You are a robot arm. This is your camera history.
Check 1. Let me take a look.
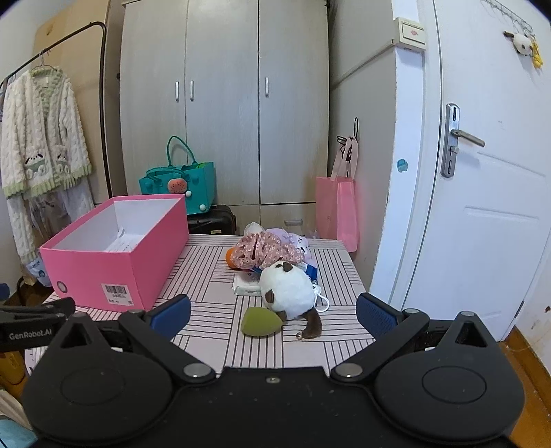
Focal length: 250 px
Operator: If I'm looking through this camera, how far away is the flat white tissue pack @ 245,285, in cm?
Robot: 40.8 centimetres
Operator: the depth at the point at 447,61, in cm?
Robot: 47.9 centimetres
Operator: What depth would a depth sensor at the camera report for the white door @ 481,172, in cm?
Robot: 60.5 centimetres
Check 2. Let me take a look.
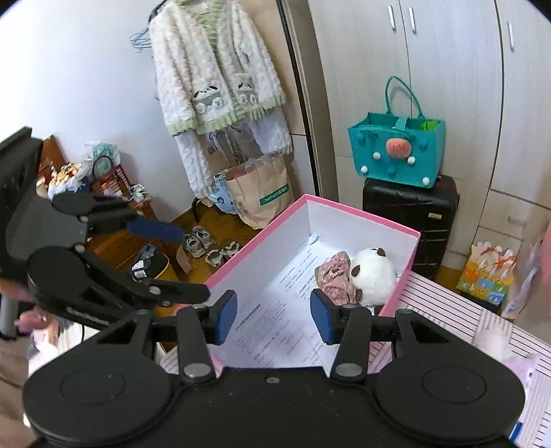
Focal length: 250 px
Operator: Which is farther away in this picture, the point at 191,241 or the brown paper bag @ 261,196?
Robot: the point at 191,241
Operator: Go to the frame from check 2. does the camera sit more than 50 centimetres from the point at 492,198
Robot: yes
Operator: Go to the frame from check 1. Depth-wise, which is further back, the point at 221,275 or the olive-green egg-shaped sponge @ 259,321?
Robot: the point at 221,275
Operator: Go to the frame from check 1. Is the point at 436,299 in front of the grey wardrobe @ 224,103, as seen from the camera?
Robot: yes
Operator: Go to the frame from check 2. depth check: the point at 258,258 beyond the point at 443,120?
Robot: no
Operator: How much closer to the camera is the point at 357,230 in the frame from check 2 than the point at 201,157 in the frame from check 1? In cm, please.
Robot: 78.7 centimetres
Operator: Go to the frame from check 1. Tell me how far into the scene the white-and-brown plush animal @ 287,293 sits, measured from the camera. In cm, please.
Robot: 33.6 centimetres
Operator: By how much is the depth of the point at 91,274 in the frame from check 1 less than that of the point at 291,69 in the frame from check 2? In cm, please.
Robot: 70.6 centimetres
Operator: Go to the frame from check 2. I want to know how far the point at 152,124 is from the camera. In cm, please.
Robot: 137.8 centimetres
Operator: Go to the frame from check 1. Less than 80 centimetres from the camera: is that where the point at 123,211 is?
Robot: yes
